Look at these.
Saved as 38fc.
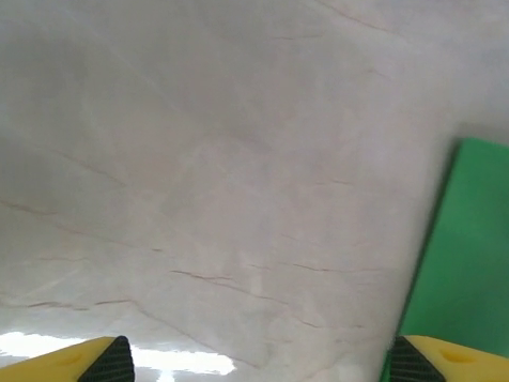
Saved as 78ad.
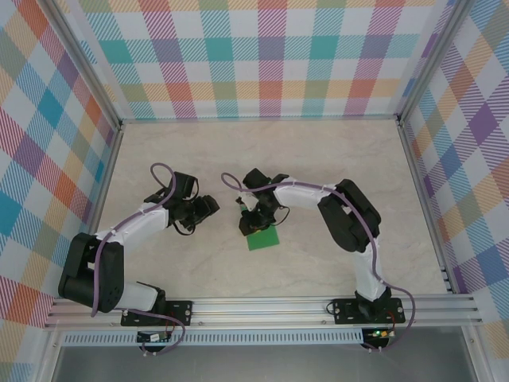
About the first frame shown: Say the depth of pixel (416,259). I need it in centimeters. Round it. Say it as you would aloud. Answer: Nineteen centimetres.
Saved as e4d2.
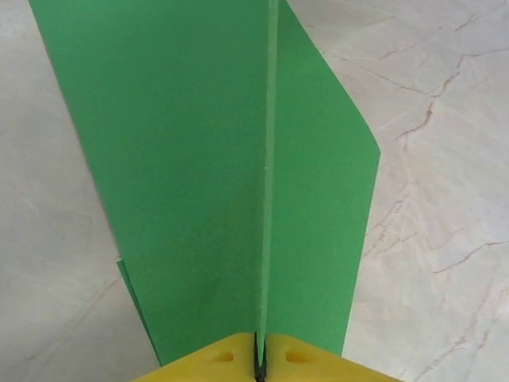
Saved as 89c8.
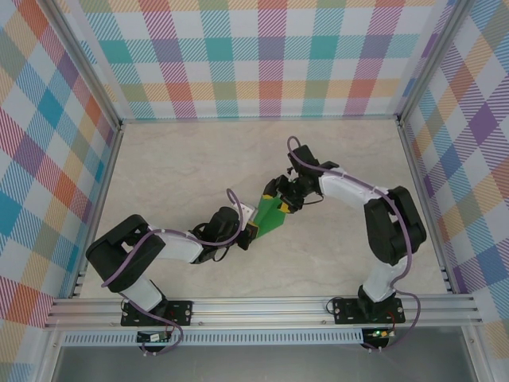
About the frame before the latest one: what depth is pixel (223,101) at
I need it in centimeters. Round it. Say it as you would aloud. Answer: Fifteen centimetres.
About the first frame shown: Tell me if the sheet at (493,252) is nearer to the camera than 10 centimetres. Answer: Nope.
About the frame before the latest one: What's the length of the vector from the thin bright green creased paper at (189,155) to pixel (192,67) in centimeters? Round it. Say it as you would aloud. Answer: Four centimetres.
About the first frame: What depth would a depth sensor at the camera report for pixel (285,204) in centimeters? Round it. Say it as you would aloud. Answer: Fifteen centimetres.
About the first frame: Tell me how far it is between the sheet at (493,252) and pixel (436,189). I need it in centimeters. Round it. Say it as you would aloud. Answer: Five centimetres.
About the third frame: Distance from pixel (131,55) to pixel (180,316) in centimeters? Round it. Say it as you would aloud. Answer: Nine centimetres.
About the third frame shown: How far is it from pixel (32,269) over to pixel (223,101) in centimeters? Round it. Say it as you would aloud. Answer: Eight centimetres.
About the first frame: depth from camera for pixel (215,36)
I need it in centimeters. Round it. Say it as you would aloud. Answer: Twelve centimetres.
